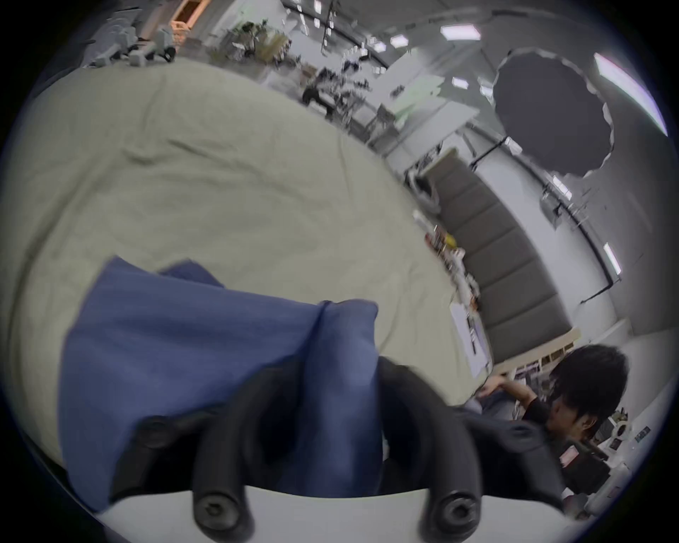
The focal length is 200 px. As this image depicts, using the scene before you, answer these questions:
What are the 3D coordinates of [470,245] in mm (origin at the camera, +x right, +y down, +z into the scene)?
(581, -120, 769)

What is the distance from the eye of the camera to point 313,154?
414mm

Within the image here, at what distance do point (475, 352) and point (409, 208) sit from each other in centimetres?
57.0

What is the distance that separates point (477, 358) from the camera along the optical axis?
1.520ft

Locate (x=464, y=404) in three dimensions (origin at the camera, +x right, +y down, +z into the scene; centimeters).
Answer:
(26.2, 27.8, 30.6)

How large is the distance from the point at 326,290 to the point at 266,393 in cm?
15.7

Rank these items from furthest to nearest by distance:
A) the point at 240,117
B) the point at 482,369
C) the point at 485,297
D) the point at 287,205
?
the point at 485,297 → the point at 482,369 → the point at 240,117 → the point at 287,205

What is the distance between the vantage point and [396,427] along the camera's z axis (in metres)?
0.070

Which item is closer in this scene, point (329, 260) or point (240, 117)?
point (329, 260)

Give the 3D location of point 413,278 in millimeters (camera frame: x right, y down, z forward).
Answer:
(159, 12, 414)

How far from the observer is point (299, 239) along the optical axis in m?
0.240

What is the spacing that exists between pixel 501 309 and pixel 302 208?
0.791m

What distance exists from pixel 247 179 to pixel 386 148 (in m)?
3.789

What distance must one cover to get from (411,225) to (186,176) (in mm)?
614

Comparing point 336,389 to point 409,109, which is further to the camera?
point 409,109

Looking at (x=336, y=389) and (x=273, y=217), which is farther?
(x=273, y=217)

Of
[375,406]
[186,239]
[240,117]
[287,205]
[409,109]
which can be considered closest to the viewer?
[375,406]

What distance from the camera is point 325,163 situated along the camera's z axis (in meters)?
0.430

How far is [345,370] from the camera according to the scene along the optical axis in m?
0.093

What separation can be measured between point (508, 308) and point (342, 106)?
455.5cm

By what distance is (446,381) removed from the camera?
0.989ft

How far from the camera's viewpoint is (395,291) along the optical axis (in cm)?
33.2

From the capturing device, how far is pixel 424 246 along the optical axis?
0.597 meters
